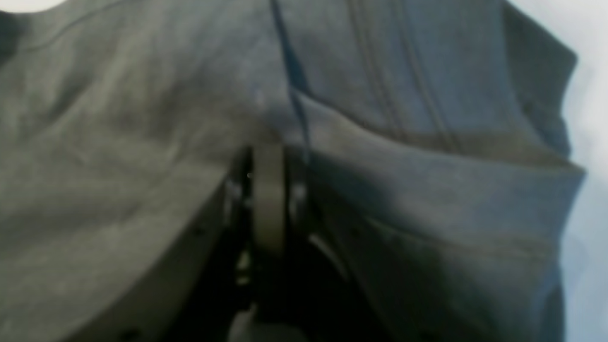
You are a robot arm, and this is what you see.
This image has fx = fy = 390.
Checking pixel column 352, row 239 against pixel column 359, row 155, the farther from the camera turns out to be pixel column 359, row 155.
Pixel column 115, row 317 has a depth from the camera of 5.8 centimetres.
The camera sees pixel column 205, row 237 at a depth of 8.2 centimetres.
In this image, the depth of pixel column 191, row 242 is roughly 8.0 centimetres.
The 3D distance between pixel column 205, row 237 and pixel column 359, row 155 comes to 5.5 centimetres.
